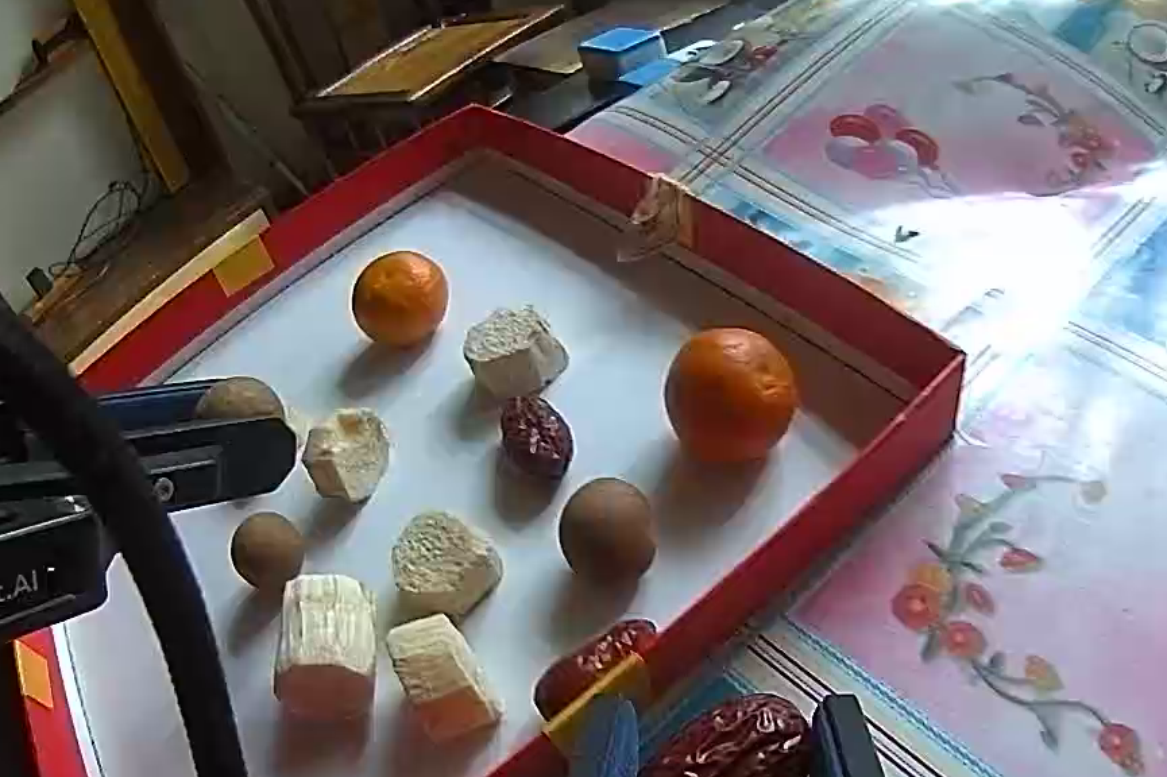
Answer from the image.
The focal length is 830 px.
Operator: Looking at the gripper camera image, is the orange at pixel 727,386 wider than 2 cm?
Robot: yes
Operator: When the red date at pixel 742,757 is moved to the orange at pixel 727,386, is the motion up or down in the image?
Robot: up
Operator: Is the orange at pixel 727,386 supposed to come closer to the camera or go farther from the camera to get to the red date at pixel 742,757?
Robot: closer
